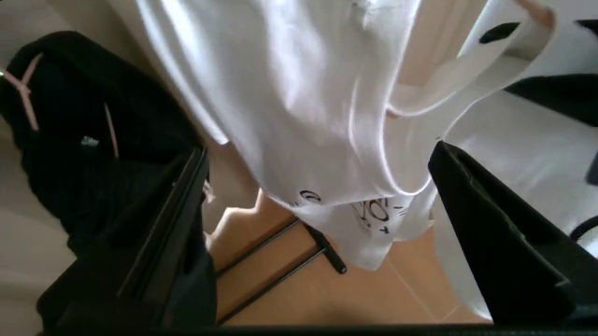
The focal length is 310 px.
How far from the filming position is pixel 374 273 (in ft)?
4.030

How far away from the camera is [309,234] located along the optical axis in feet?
4.420
